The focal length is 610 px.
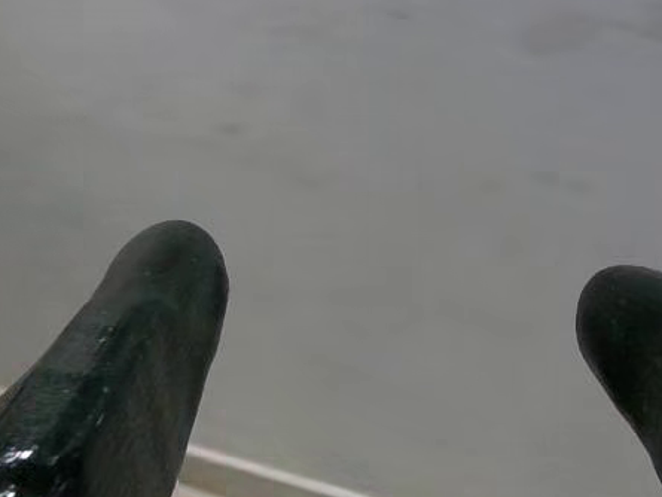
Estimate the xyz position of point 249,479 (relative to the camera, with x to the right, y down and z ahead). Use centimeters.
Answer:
(-12.7, 36.1, 95.3)

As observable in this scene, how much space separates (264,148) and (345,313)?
0.792ft

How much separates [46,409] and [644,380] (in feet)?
0.250

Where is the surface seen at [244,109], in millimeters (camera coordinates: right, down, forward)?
(-109, -176, 774)

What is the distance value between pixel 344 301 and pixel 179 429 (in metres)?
0.725

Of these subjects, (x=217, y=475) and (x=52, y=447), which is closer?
(x=52, y=447)

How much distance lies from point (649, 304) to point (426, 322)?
711 mm

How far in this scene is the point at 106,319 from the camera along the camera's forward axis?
0.071 meters

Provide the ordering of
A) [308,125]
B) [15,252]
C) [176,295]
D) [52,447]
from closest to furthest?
[52,447] < [176,295] < [308,125] < [15,252]

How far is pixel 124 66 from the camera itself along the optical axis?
2.584ft

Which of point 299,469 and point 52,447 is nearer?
point 52,447

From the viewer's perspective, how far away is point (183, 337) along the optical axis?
3.22 inches

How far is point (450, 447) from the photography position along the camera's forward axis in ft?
2.765

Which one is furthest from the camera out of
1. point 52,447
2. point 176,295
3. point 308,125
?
point 308,125

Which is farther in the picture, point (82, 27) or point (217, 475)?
point (217, 475)

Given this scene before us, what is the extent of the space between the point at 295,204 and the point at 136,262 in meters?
0.704

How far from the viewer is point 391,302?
78.9 centimetres

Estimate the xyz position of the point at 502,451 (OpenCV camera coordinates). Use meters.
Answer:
(0.236, 0.281, 0.821)

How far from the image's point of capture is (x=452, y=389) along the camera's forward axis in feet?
2.646

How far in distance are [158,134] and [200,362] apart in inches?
29.83

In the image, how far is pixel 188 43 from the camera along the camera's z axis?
76.9cm

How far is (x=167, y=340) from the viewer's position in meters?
0.075

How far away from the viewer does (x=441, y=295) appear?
769 mm
